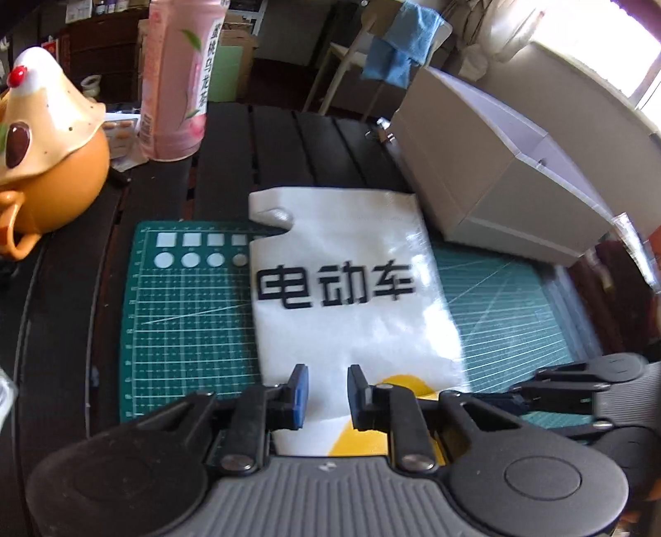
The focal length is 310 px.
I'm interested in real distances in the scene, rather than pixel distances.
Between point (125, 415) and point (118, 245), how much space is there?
119 millimetres

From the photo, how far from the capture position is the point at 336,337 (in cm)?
18.8

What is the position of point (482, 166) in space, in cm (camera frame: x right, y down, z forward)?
(13.6, -11.8, 22.8)

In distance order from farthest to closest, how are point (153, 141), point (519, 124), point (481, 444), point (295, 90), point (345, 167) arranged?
point (295, 90), point (519, 124), point (345, 167), point (153, 141), point (481, 444)

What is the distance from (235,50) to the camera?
1.019 m

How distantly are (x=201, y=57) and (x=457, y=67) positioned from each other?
1.557 meters

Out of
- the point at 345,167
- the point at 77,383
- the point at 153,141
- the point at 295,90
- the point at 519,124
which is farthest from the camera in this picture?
the point at 295,90

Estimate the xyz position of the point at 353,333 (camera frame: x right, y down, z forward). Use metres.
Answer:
(0.015, 0.021, 0.193)

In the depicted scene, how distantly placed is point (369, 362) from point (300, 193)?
0.426 ft

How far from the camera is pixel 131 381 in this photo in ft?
0.452

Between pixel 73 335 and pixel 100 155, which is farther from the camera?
pixel 100 155

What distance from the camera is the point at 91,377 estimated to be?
0.131m

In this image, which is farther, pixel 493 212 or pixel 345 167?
pixel 345 167

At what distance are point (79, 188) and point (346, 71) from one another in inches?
43.15

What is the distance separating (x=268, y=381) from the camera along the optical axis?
0.162m

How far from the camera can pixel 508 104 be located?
3.178 feet

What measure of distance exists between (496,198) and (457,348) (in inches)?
5.49

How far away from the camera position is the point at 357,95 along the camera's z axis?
4.259 feet

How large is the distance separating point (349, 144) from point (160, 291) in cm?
28.3

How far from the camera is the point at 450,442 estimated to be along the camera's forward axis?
0.245 ft

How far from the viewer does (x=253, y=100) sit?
4.362 ft

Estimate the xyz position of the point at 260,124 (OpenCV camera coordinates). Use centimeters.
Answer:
(-8.1, -20.8, 31.5)

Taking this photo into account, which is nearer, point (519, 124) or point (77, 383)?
point (77, 383)
